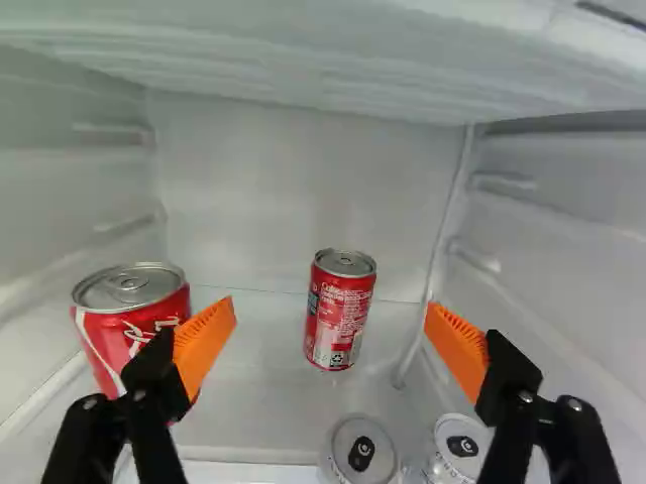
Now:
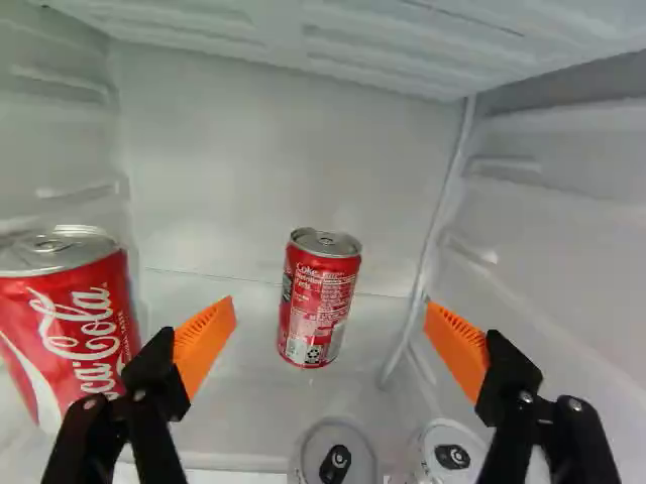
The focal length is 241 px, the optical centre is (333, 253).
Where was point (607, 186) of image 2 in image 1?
[592, 207]
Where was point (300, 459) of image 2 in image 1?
[331, 448]
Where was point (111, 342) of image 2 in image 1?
hidden
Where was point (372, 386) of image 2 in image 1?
[389, 385]
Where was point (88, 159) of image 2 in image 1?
[133, 194]
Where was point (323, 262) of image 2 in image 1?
[344, 281]
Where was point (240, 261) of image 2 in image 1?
[264, 275]
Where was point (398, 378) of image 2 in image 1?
[412, 377]
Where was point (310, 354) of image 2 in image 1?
[334, 359]
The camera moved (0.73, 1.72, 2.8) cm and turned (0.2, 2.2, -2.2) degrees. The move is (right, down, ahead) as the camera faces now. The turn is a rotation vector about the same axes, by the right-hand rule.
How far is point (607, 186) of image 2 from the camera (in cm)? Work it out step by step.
Same point in image 1: (592, 207)
Lens distortion: too large to triangulate
Depth by eye ≈ 14.5 cm
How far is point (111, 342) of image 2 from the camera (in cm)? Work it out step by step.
Same point in image 1: hidden, so can't triangulate
Depth by eye ≈ 11.5 cm
